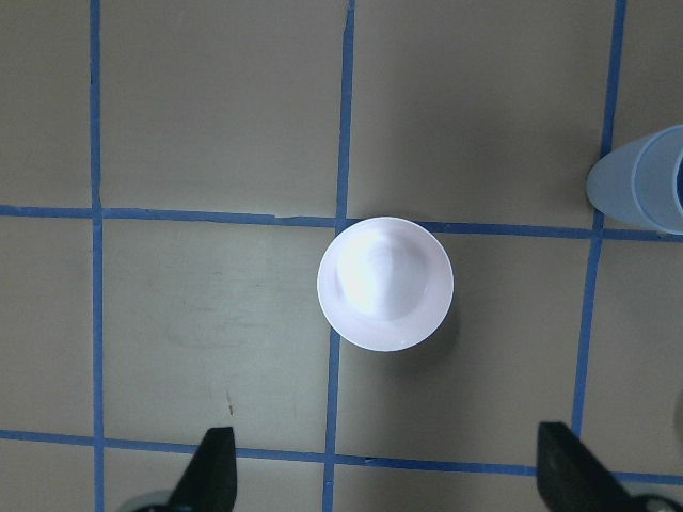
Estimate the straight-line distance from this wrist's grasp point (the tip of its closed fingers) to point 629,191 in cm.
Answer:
30.6

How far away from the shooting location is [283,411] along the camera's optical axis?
19.39 inches

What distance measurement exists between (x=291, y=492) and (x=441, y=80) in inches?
16.84

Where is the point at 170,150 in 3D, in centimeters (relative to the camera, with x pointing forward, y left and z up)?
(46.9, 16.7, 9.9)

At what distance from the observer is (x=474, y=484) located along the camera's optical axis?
0.490m

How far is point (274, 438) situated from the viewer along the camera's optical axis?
0.496 metres

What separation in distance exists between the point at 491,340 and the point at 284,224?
0.746 ft

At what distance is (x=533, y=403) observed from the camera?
47.8 centimetres

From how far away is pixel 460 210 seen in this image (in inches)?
18.16

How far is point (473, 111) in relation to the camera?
1.476 ft

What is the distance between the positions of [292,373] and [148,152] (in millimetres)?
255

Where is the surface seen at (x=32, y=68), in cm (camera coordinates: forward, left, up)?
(46.7, 29.9, 17.8)

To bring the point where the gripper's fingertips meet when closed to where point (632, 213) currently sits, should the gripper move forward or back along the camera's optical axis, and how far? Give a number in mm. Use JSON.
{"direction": "forward", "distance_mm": 214}

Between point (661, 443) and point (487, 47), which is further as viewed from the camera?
point (661, 443)

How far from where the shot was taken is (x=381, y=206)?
46.5cm

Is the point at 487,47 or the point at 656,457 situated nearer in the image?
the point at 487,47

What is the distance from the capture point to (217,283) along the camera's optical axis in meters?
0.481

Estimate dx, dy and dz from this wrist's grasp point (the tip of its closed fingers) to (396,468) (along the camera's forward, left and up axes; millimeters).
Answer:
(333, -38, -155)

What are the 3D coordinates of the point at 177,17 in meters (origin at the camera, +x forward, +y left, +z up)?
(0.455, 0.156, 0.220)

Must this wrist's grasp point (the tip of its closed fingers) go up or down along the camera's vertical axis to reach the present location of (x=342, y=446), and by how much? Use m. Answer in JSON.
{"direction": "down", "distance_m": 0.133}

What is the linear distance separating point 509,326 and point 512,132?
0.595 ft

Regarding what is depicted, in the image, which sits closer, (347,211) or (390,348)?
(390,348)

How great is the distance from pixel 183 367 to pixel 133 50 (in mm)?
308

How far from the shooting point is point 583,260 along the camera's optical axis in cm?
46.0

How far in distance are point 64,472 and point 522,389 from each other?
475mm
